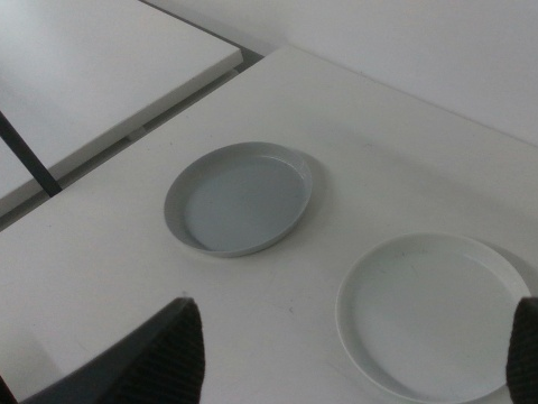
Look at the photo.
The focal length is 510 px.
To pick up the grey bowl seen at (240, 196), how wide is it across? [inches] Round it. Just the number. -> 7
When you look at this photo, can you tell me which of the two, the white bowl seen at (430, 314) or the grey bowl seen at (240, 196), is positioned farther away from the camera that took it? -> grey bowl
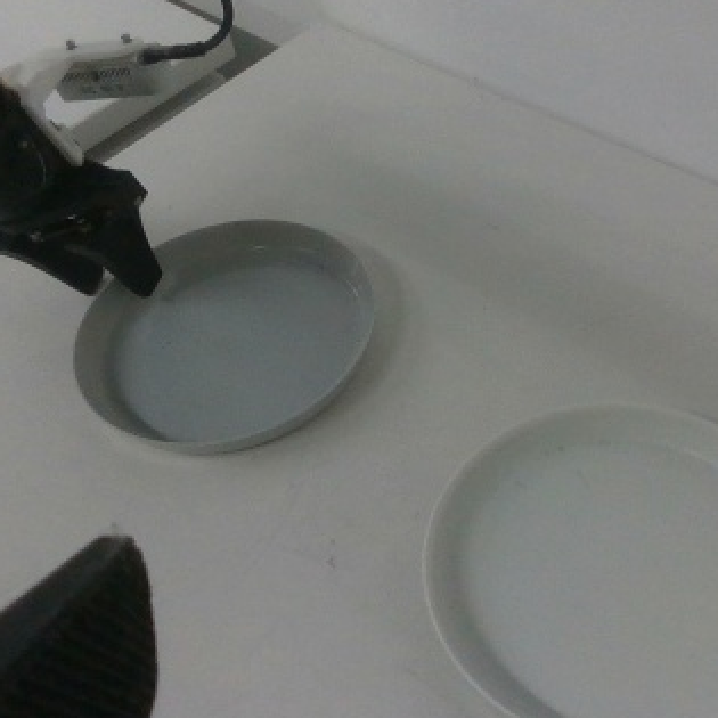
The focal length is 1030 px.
When you look at this photo, can you tell me which of the two, the grey bowl seen at (231, 338) or the white bowl seen at (627, 570), is positioned farther away from the camera that took it? -> grey bowl
